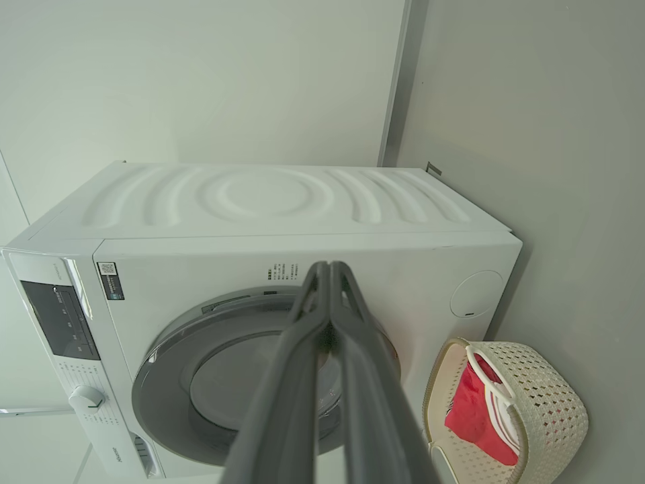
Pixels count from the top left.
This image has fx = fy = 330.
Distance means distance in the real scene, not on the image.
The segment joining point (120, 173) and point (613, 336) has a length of 0.86 m.
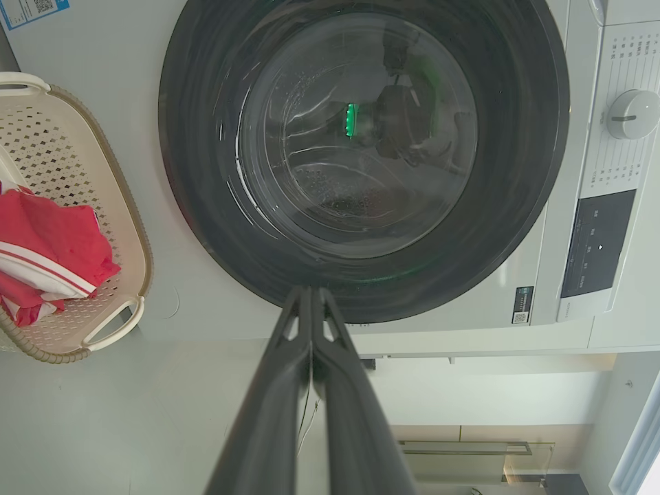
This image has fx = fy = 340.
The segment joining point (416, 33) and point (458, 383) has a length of 3.02 m.
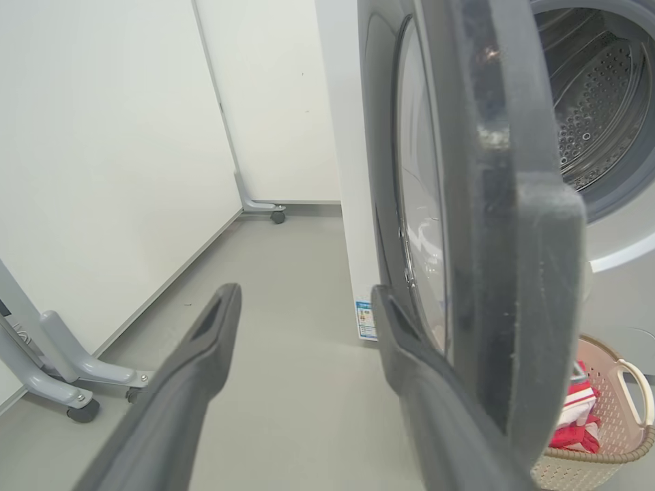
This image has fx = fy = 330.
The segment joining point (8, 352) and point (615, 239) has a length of 1.10 m.
